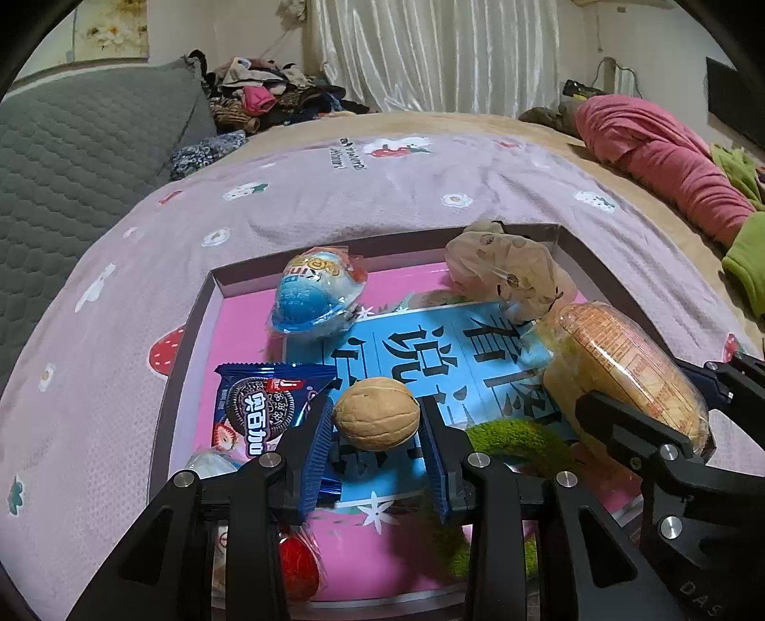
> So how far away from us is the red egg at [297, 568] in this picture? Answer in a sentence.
From the viewpoint of this photo, the red egg at [297, 568] is 6.9 centimetres away.
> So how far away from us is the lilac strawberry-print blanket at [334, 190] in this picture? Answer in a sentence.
From the viewpoint of this photo, the lilac strawberry-print blanket at [334, 190] is 33.7 centimetres away.
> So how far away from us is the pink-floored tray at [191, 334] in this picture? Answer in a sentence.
From the viewpoint of this photo, the pink-floored tray at [191, 334] is 16.8 centimetres away.
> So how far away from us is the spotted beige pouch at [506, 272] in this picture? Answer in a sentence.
From the viewpoint of this photo, the spotted beige pouch at [506, 272] is 15.4 centimetres away.
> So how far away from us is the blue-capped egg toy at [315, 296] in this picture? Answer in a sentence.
From the viewpoint of this photo, the blue-capped egg toy at [315, 296] is 15.6 centimetres away.
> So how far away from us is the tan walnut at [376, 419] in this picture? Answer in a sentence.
From the viewpoint of this photo, the tan walnut at [376, 419] is 10.4 centimetres away.
